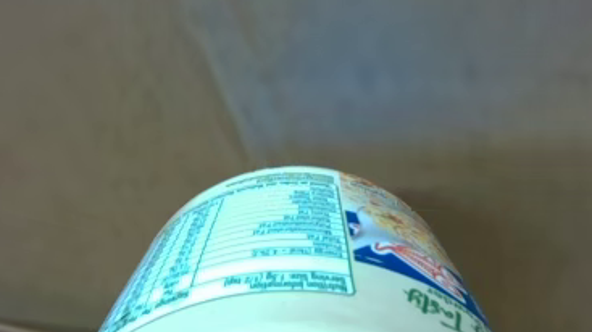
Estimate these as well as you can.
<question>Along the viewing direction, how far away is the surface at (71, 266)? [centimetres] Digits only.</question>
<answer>27.0</answer>
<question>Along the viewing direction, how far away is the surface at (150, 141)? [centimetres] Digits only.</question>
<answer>19.2</answer>
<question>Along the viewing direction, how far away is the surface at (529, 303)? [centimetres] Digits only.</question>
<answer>18.7</answer>
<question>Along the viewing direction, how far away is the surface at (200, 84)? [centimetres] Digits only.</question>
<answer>16.8</answer>
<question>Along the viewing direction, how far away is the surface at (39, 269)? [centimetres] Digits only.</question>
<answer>28.4</answer>
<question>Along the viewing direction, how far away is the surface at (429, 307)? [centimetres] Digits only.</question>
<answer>7.1</answer>
